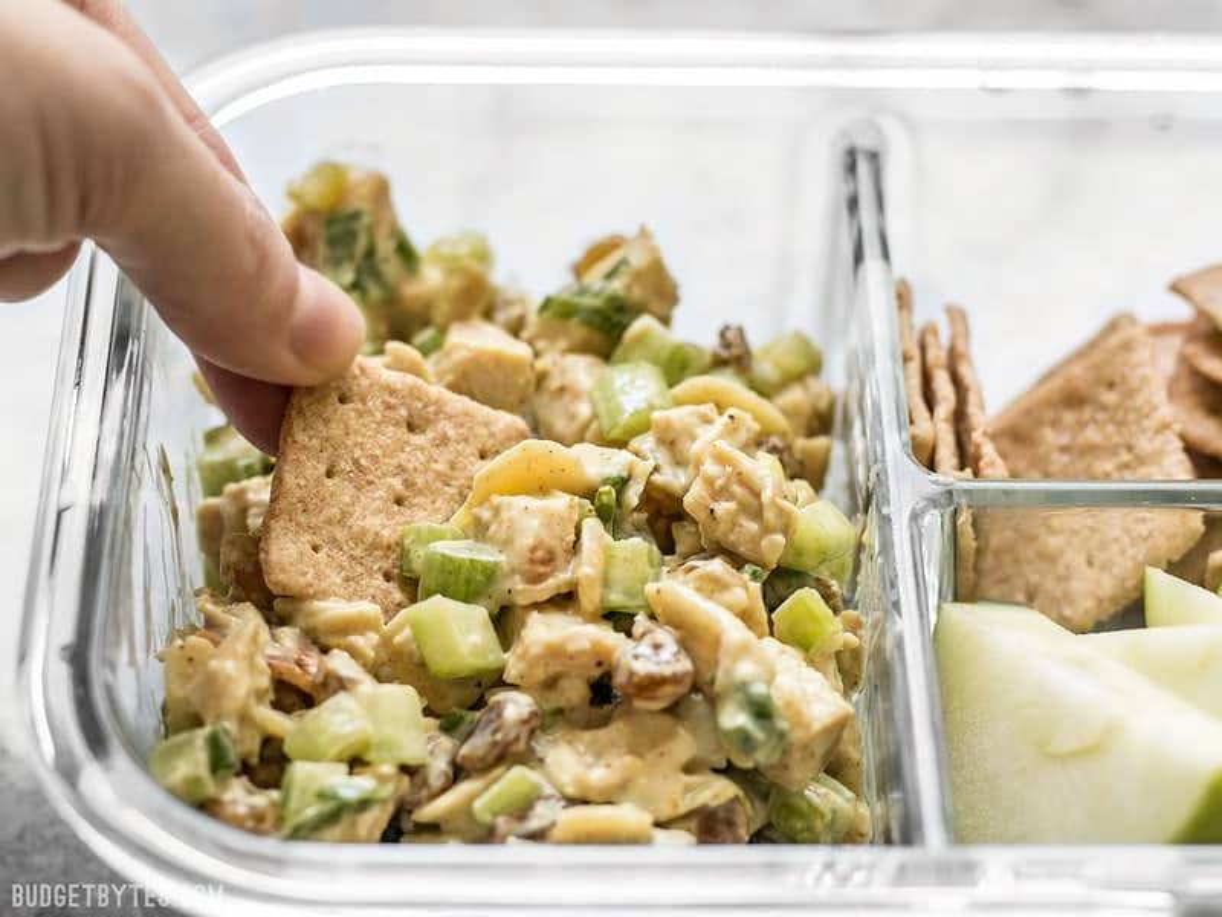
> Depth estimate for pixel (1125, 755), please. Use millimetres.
I'd estimate 371 mm.
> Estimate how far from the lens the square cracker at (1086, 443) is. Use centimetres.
It's roughly 45.6 cm from the lens.
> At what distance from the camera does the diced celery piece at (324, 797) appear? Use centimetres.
35.8 cm from the camera.
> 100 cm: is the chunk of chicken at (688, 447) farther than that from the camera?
No
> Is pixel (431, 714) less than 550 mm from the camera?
Yes
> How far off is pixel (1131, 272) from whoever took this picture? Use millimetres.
The depth is 507 mm.
